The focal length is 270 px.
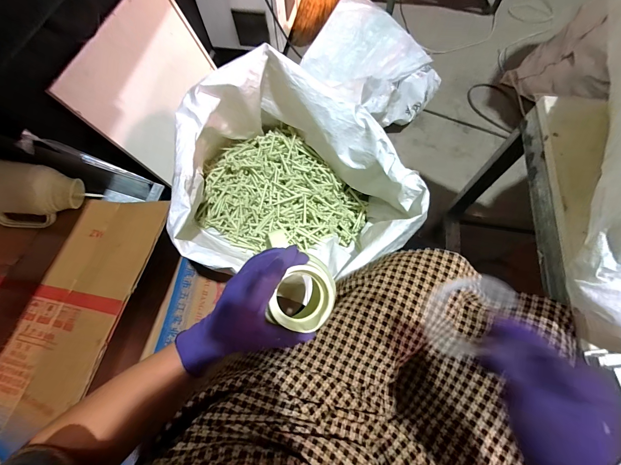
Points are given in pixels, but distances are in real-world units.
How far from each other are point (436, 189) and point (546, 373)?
91.2 centimetres

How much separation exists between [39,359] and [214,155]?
2.337ft

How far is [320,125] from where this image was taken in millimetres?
761

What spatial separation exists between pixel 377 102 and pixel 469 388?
3.393 feet

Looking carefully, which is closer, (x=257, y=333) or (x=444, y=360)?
(x=257, y=333)

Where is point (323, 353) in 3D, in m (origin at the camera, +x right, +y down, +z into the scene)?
(0.018, 0.170, 0.375)

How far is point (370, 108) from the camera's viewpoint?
1.093 m

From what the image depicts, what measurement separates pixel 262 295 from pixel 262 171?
62.1cm

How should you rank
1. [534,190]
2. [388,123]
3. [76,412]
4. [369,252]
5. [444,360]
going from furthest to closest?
[388,123], [369,252], [534,190], [444,360], [76,412]

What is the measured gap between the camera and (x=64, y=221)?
2.428ft

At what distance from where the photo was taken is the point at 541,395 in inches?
8.25

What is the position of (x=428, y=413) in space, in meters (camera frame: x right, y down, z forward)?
(0.164, 0.253, 0.374)

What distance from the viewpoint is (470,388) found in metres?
0.362

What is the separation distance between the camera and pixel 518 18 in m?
1.424

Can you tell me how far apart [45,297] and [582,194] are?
110.2 cm

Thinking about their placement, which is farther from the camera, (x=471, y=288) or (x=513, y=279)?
(x=513, y=279)

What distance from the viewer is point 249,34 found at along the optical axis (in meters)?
1.165

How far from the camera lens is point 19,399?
54.8cm

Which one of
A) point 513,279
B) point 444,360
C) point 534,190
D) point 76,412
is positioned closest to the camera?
point 76,412

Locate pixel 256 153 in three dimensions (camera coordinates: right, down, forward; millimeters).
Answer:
(-182, -267, 901)

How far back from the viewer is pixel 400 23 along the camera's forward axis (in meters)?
1.269

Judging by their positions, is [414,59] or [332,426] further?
[414,59]

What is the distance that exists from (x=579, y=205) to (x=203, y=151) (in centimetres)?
92.3
